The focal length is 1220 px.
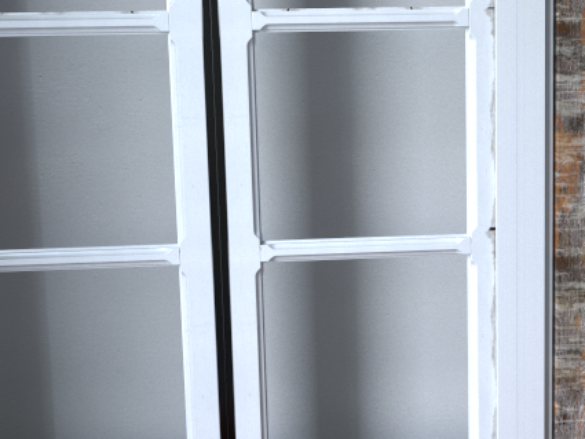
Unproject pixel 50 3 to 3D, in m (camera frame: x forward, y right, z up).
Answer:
(2.58, -0.50, 0.45)

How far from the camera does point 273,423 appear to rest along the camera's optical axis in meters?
2.73

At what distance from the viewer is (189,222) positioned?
2.30 metres

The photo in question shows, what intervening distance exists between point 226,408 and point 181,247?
1.06ft

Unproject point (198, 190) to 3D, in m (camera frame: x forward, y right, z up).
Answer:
(2.29, -0.17, 0.05)

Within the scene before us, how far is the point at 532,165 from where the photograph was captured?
2279 millimetres

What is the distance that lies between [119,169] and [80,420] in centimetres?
56

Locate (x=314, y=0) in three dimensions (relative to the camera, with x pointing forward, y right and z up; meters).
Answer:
(2.59, 0.05, 0.46)

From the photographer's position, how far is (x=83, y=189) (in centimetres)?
264

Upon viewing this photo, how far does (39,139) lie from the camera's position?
2.62 m

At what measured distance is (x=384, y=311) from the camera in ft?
8.84

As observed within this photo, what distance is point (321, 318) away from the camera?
270 centimetres

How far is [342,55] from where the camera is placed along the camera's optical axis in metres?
2.61

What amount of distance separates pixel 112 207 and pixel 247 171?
1.57 feet

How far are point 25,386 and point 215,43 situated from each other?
93 cm

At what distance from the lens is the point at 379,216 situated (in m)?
2.66

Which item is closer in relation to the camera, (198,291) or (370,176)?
(198,291)

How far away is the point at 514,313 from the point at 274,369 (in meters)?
0.63

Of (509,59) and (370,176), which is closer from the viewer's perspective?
(509,59)

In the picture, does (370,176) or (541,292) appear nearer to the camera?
(541,292)

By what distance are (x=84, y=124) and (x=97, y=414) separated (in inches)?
25.0
